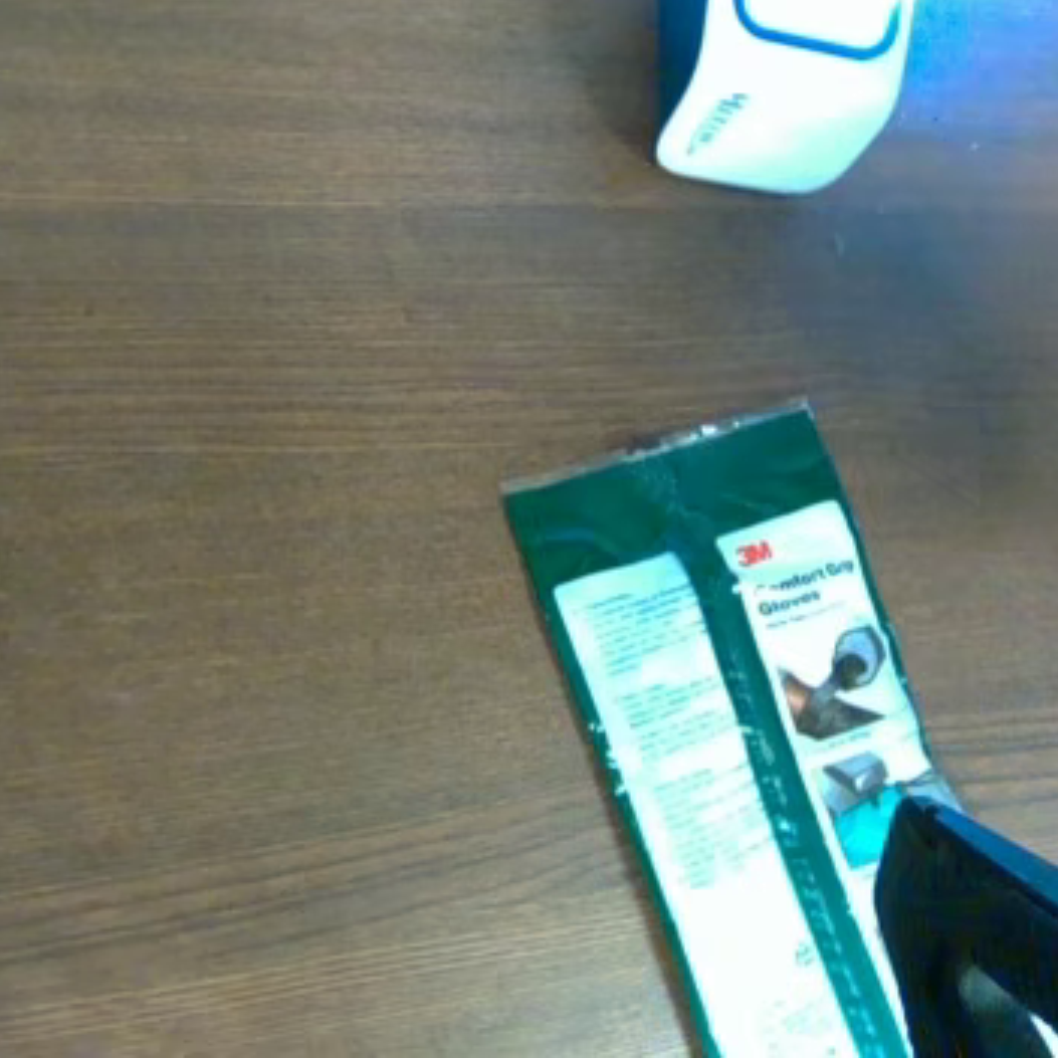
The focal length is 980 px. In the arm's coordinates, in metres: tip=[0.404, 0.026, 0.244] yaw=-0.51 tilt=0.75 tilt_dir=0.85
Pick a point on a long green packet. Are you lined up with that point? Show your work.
Long green packet: at (691, 547)
Spot straight below the gripper: (256, 811)
Offset right in the image ≈ 0.161 m
Offset up in the image ≈ 0.101 m
Image right, in the arm's axes = (cos(yaw), sin(yaw)) = (cos(-0.51), sin(-0.51)) = (0.873, -0.488)
Image up, in the arm's axes = (-sin(yaw), cos(yaw)) = (0.488, 0.873)
Move = offset right * image right + offset up * image up = 0.161 * (0.873, -0.488) + 0.101 * (0.488, 0.873) = (0.190, 0.010) m
Goal = tip + move = (0.404, 0.026) + (0.190, 0.010) = (0.594, 0.036) m
Distance to move = sqrt(0.190^2 + 0.010^2) = 0.190 m
Lined up (within 0.02 m)? 0.190 >= 0.02, so no
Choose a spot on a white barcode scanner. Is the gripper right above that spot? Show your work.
White barcode scanner: at (785, 43)
Spot straight below the gripper: (256, 811)
Offset right in the image ≈ 0.187 m
Offset up in the image ≈ 0.292 m
Image right, in the arm's axes = (cos(yaw), sin(yaw)) = (cos(-0.51), sin(-0.51)) = (0.873, -0.488)
Image up, in the arm's axes = (-sin(yaw), cos(yaw)) = (0.488, 0.873)
Move = offset right * image right + offset up * image up = 0.187 * (0.873, -0.488) + 0.292 * (0.488, 0.873) = (0.306, 0.164) m
Goal = tip + move = (0.404, 0.026) + (0.306, 0.164) = (0.710, 0.190) m
Distance to move = sqrt(0.306^2 + 0.164^2) = 0.347 m
Lined up (within 0.02 m)? 0.347 >= 0.02, so no
